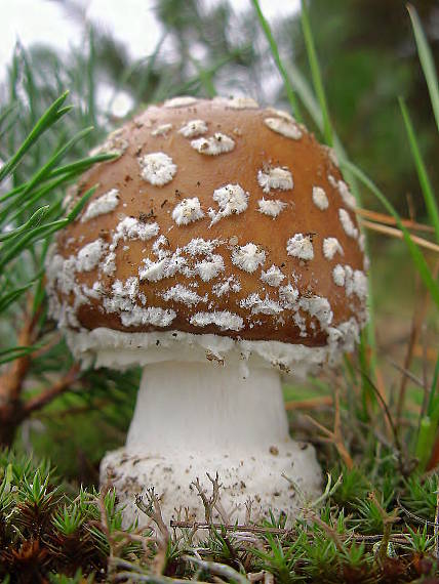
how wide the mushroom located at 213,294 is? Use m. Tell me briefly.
It measures about 0.072 m.
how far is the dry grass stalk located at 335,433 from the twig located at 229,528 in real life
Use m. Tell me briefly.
Approximately 0.046 m.
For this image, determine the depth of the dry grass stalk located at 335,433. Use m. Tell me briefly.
It's about 0.197 m away.
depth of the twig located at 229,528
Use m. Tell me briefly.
The depth is 0.161 m.
